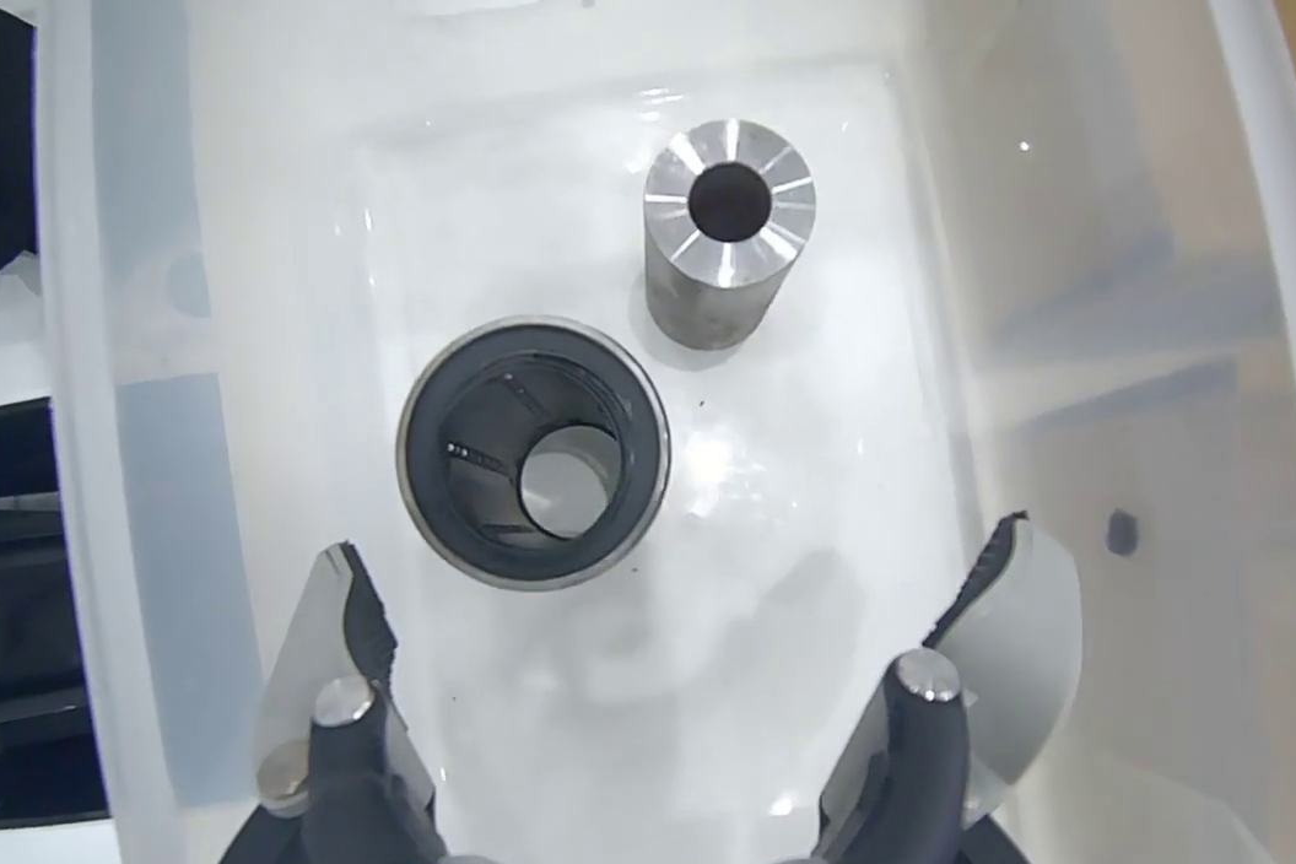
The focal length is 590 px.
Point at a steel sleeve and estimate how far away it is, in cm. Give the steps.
Pixel: (711, 297)
Opposite edges: (643, 234), (810, 234)
Size in the image = 810 - 643 = 167 px
True size: about 3.7 cm
Depth = focal length * true size / size in the image = 590 * 3.7 / 167 = 13.1 cm
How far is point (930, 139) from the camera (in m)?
0.168
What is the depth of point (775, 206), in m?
0.126
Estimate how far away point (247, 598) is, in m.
0.164
